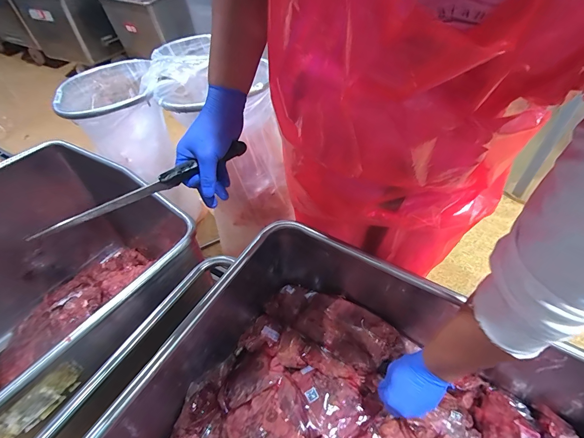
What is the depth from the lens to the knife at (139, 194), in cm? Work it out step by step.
Edge pixels: (32, 240), (238, 141)
Physical span parallel to the image plane ~ 32.4 cm
Span in the image = sqrt((238 - 32)**2 + (240 - 141)**2) = 229 px
Focal length ~ 320 px
Depth = focal length * physical span / span in the image = 320 * 32.4 / 229 = 45.3 cm
